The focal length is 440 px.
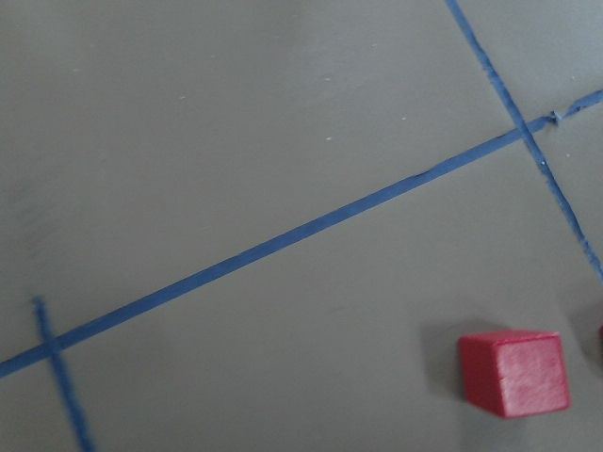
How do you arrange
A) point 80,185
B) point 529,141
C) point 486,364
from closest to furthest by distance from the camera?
point 486,364, point 80,185, point 529,141

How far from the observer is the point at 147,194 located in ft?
1.07

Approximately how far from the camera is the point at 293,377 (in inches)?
12.51

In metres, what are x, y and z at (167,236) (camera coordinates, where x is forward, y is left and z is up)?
(0.323, 0.099, -0.006)

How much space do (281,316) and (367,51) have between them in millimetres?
233

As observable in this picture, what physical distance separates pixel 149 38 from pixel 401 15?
0.21 meters

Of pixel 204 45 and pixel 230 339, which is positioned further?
pixel 204 45

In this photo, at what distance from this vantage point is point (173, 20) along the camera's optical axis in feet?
1.17

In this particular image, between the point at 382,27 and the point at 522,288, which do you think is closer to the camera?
the point at 522,288

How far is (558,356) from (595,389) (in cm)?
9.1

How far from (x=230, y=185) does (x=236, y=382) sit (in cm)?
14.6

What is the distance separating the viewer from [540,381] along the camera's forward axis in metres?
0.29

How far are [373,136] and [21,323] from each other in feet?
0.97

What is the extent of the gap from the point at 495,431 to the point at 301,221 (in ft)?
0.71

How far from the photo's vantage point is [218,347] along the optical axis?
314 mm

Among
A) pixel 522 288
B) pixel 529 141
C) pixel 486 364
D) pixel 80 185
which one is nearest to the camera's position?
pixel 486 364

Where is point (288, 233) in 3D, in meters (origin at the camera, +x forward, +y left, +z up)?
(0.336, 0.010, -0.003)

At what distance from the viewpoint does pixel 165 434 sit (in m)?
0.30

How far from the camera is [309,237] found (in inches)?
13.29

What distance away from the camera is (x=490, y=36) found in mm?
390

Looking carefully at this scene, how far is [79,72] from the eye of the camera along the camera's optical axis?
1.107 ft

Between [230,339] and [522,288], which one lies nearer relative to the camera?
[230,339]

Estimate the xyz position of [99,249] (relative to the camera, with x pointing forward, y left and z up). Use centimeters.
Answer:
(31.5, 14.6, -1.5)
